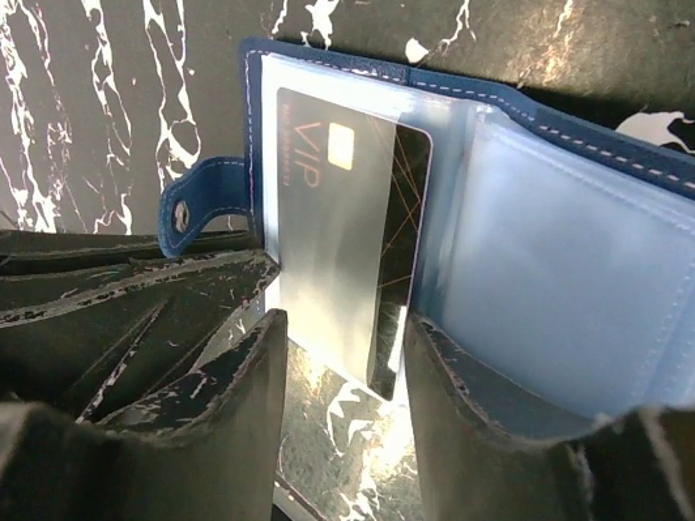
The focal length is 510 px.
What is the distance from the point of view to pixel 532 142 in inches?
3.92

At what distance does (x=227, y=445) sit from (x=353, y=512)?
0.505ft

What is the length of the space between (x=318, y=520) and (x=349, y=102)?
0.620 feet

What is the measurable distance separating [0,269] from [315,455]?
13.5 cm

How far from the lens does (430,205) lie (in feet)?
0.402

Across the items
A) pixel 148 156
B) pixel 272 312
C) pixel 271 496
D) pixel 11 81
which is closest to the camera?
pixel 271 496

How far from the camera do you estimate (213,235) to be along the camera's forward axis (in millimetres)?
170

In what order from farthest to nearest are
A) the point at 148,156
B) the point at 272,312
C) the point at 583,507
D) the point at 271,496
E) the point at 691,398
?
the point at 148,156 > the point at 272,312 > the point at 271,496 > the point at 691,398 > the point at 583,507

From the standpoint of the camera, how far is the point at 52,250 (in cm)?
14.7

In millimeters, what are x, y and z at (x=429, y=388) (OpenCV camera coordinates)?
(17, 27, 106)

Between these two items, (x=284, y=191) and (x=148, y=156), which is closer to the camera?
(x=284, y=191)

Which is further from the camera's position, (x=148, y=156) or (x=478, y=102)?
(x=148, y=156)

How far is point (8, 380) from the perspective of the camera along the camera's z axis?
13.4 cm

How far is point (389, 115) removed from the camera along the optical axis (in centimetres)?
12.2

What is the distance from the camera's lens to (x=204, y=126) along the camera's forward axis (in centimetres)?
18.6

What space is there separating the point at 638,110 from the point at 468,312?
0.056 meters

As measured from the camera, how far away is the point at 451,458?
0.281ft

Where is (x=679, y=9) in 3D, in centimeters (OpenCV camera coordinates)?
(6.0, -4.5, 9.0)

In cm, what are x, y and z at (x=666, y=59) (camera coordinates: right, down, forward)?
(6.0, -3.8, 9.4)

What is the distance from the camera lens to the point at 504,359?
0.120 m

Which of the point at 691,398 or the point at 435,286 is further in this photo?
the point at 435,286

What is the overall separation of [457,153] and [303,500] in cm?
18.5

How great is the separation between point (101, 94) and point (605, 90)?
205 mm
